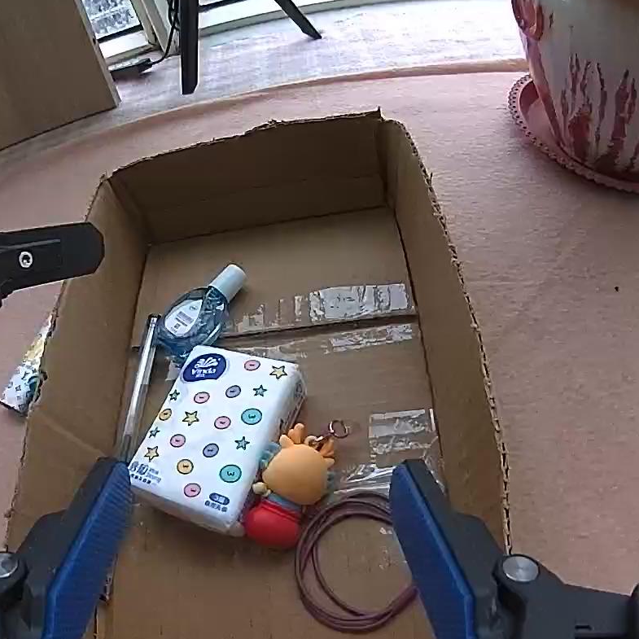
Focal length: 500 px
1. If the arm was aimed at the small blue bottle located at (194, 321) but stopped at the potted plant located at (632, 19), on which side of its target did it miss, left or right?
right
2. Would the potted plant located at (632, 19) have to shift left in the image to move horizontally toward the small blue bottle located at (194, 321)?
yes
3. If someone viewed this photo upside down, would the potted plant located at (632, 19) look lower than the small blue bottle located at (194, 321) to them?
yes
